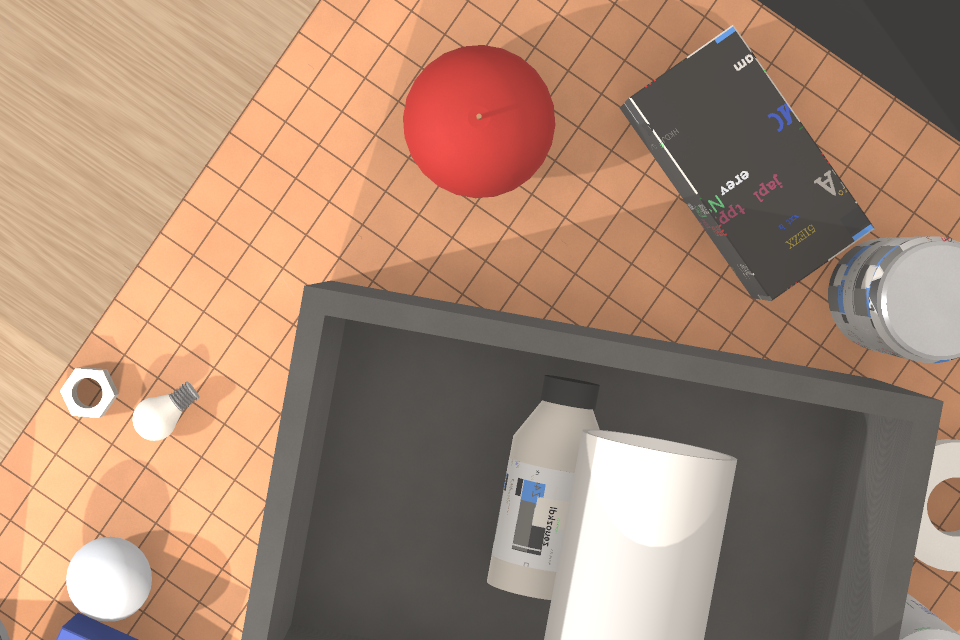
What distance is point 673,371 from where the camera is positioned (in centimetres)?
95.3

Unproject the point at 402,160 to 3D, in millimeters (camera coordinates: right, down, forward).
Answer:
(-42, -86, 1120)

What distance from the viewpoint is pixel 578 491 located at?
1037mm

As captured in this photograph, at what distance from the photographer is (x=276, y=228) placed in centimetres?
112.1

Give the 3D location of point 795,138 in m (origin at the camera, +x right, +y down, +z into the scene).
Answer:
(0.159, -0.092, 1.044)

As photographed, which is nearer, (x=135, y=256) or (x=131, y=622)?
(x=131, y=622)

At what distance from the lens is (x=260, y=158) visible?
1.12 meters

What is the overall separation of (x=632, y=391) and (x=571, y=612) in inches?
5.77

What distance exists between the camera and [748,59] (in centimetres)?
104.2

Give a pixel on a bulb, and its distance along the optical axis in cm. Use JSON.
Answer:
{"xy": [162, 412], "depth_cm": 110.3}

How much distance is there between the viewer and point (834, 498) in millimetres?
1112

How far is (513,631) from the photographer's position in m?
1.12

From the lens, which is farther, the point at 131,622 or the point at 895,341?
the point at 131,622

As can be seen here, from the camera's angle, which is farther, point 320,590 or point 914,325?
point 320,590

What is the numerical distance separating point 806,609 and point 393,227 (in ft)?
1.00

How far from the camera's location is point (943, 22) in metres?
1.46

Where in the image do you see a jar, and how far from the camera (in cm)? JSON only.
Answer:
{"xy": [900, 297], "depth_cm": 97.8}

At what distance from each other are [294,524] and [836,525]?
0.29 metres

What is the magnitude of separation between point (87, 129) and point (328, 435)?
0.81 m
